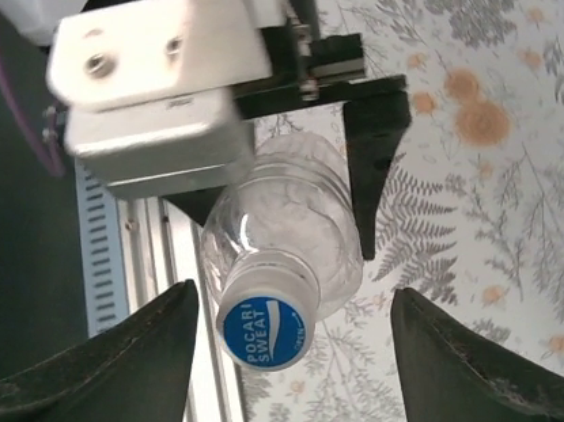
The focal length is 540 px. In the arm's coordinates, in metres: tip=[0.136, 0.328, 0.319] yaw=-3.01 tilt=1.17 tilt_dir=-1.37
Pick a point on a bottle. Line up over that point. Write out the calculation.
Bottle: pixel (280, 244)
Where the gripper would land: (298, 301)
Offset right in the picture ~ -0.010 m
Offset up in the picture ~ 0.024 m
Picture right, in the arm's axes = (cos(yaw), sin(yaw)) = (cos(-3.01), sin(-3.01)) = (-0.991, -0.131)
Picture up, in the arm's axes = (-sin(yaw), cos(yaw)) = (0.131, -0.991)
Move = offset right * picture right + offset up * picture up = -0.010 * (-0.991, -0.131) + 0.024 * (0.131, -0.991) = (0.013, -0.022) m
Target = tip + move = (0.136, 0.328) + (0.013, -0.022) = (0.149, 0.306) m
Length of the move = sqrt(0.013**2 + (-0.022)**2) = 0.026 m
Already lined up (within 0.02 m)? 0.026 >= 0.02, so no
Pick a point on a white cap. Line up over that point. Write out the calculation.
White cap: pixel (265, 319)
Where the gripper would land: (298, 301)
Offset right in the picture ~ -0.010 m
Offset up in the picture ~ -0.006 m
Picture right, in the arm's axes = (cos(yaw), sin(yaw)) = (cos(-3.01), sin(-3.01)) = (-0.991, -0.131)
Picture up, in the arm's axes = (-sin(yaw), cos(yaw)) = (0.131, -0.991)
Move = offset right * picture right + offset up * picture up = -0.010 * (-0.991, -0.131) + (-0.006) * (0.131, -0.991) = (0.009, 0.007) m
Target = tip + move = (0.136, 0.328) + (0.009, 0.007) = (0.145, 0.335) m
Length of the move = sqrt(0.009**2 + 0.007**2) = 0.011 m
Already lined up (within 0.02 m)? 0.011 < 0.02, so yes
